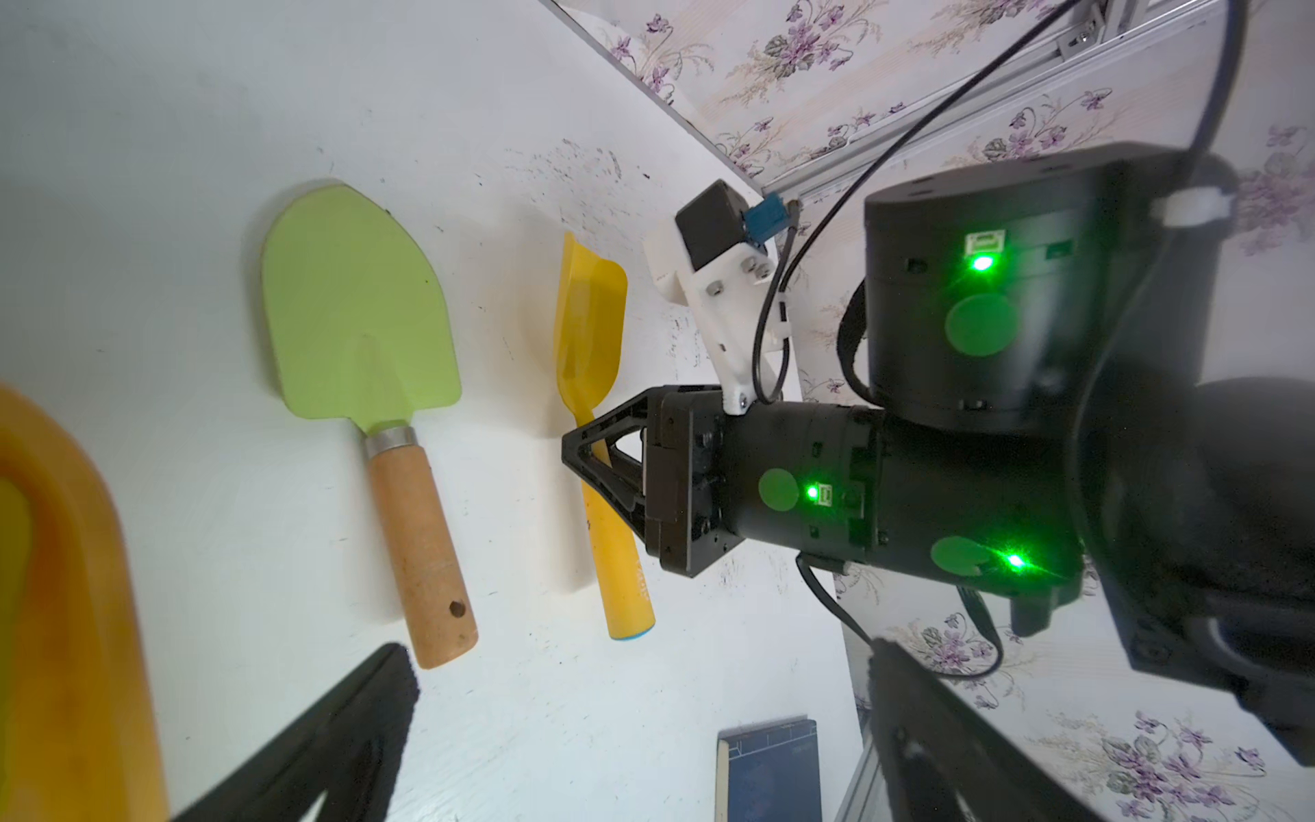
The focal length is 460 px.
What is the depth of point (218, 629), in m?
0.152
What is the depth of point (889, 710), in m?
0.090
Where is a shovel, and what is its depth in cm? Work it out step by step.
Pixel: (353, 295)
Edge pixels: (332, 185), (424, 668)
Span in the image = sqrt((424 - 332)^2 + (668 - 185)^2) = 492 px
True span: about 19.2 cm
Depth = focal length * true span / span in the image = 460 * 19.2 / 492 = 18.0 cm
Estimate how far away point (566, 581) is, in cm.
26.7
